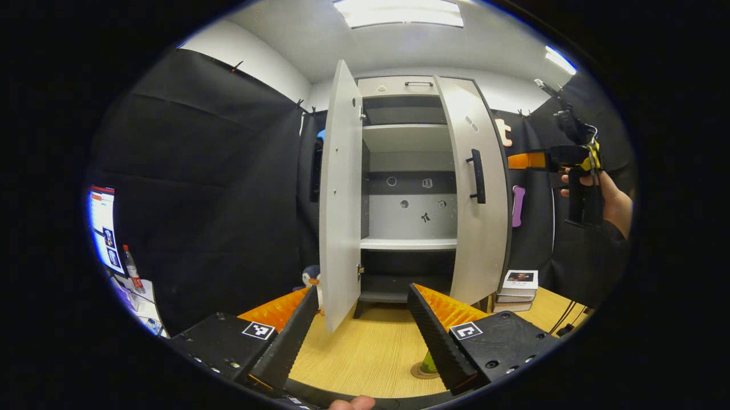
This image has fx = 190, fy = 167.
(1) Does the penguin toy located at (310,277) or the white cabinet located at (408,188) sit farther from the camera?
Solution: the white cabinet
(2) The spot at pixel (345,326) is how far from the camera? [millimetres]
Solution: 482 millimetres
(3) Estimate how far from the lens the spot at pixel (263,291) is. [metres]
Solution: 0.761 metres
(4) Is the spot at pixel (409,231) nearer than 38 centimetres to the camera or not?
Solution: no
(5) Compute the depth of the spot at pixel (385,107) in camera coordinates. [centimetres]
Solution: 63.2 centimetres
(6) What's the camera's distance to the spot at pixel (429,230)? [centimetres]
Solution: 73.3 centimetres
